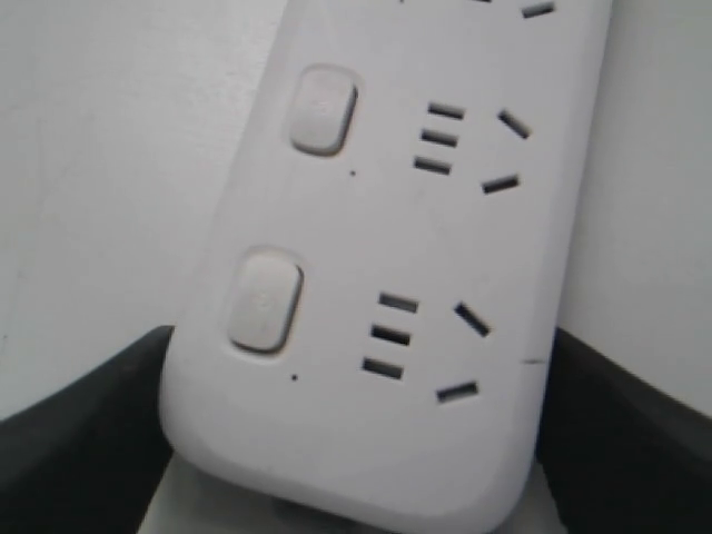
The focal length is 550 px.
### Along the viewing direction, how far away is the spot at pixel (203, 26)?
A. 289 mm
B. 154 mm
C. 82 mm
B.

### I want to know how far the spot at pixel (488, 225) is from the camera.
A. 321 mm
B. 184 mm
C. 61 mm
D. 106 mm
D.

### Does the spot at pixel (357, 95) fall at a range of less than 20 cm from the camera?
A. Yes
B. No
A.

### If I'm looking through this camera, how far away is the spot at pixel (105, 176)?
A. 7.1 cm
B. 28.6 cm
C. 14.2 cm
C.

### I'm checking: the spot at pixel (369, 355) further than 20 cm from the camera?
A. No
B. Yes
A.

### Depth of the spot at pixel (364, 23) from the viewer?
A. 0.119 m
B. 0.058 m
A.

